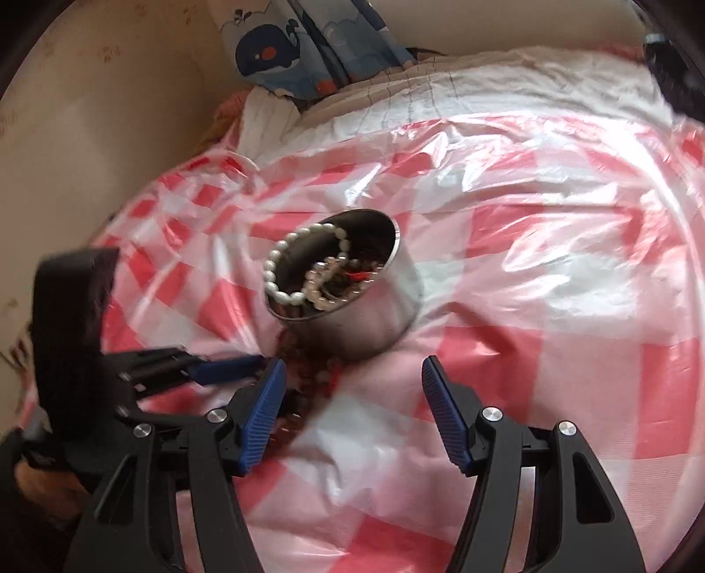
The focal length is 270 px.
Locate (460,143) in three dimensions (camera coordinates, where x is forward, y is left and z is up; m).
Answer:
(0.255, -0.121, 0.174)

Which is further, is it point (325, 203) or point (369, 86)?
point (369, 86)

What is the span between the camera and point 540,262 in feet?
0.426

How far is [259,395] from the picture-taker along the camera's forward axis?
91mm

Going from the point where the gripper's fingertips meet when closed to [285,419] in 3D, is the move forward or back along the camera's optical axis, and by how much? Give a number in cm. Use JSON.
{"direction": "forward", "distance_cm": 2.1}

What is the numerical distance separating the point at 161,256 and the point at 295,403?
407mm

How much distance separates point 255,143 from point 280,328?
59.8 centimetres

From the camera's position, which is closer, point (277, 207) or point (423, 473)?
point (423, 473)

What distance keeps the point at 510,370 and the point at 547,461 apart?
5.4 centimetres

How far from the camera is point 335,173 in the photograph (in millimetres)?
338

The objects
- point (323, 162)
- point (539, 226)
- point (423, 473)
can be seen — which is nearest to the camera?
point (423, 473)

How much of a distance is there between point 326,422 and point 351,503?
0.049m

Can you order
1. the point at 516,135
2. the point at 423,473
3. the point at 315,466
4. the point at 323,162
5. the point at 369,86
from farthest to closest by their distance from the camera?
the point at 369,86, the point at 323,162, the point at 516,135, the point at 315,466, the point at 423,473

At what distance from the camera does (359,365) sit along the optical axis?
15.6 cm

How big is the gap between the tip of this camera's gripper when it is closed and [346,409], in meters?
0.027

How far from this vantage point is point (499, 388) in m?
0.105

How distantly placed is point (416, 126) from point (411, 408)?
0.337m

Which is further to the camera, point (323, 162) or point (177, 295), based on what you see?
point (323, 162)

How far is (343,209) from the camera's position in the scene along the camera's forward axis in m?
0.259

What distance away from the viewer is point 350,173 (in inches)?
12.25

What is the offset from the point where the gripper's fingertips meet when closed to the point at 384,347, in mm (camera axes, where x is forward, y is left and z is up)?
(29, -17, 6)

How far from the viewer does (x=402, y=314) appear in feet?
0.515

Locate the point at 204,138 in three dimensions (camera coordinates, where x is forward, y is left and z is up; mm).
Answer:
(671, 485, 512)

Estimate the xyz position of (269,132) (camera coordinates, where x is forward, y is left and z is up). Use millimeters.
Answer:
(618, 229, 445)

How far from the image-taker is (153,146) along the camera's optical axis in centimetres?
68.8

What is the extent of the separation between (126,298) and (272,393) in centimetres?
37.9

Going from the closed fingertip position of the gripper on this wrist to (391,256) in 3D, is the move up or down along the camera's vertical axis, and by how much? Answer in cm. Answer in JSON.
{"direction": "up", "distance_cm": 5.8}
